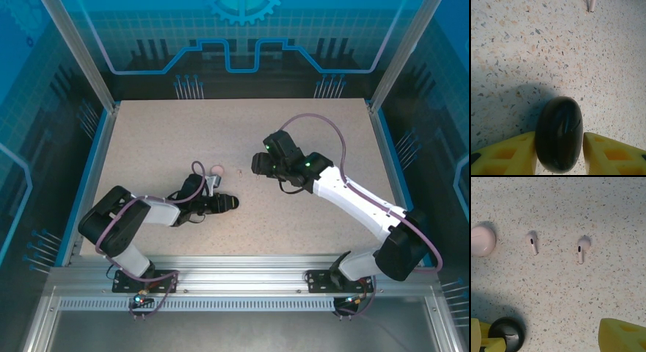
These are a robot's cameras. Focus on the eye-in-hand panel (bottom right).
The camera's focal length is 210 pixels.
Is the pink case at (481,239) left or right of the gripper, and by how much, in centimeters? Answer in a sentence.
The lateral offset of the pink case at (481,239) from the gripper fingertips is 8.5 centimeters left.
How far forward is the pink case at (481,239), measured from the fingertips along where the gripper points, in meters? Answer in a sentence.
For the fingertips to be even with the pink case at (481,239), the arm must advance 0.226 meters.
